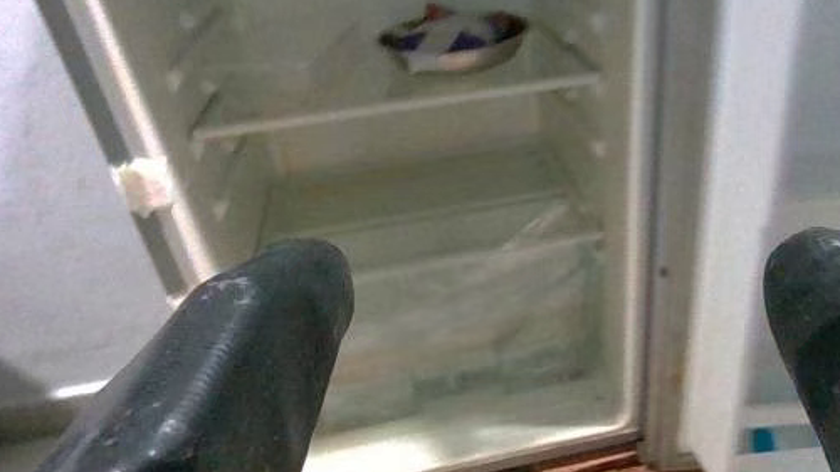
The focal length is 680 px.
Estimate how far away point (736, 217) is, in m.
0.544
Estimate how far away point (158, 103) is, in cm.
56.2
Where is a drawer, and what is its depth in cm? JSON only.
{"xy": [451, 299], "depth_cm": 78.4}
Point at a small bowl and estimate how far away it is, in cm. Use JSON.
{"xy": [454, 36], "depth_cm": 71.0}
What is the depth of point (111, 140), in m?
0.525
